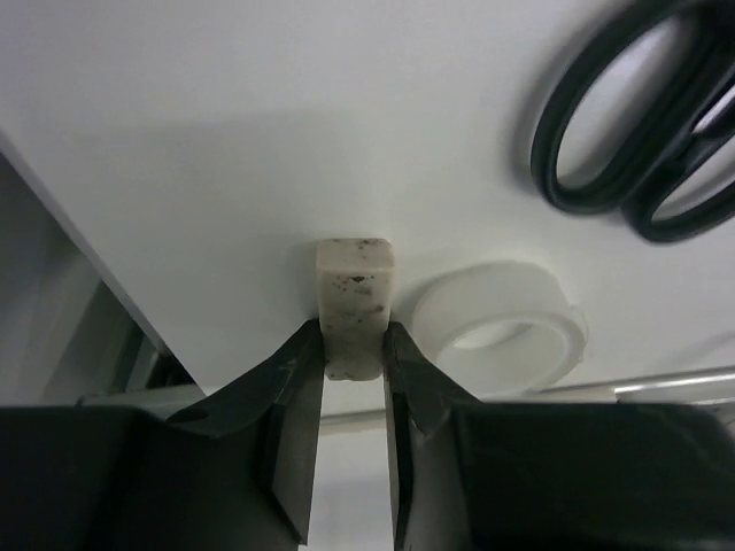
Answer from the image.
quick q: the surface at 409,71 under 20 cm from the cam? Answer yes or no.
yes

The surface at 365,480 and the surface at 381,296: which one is nearer to the camera?
Looks like the surface at 381,296.

How far away does the surface at 211,142 sit from the point where this was shot?
Around 9.9 cm.

Next, the distance between the surface at 339,254 and the surface at 381,296.
It's about 1.7 cm.

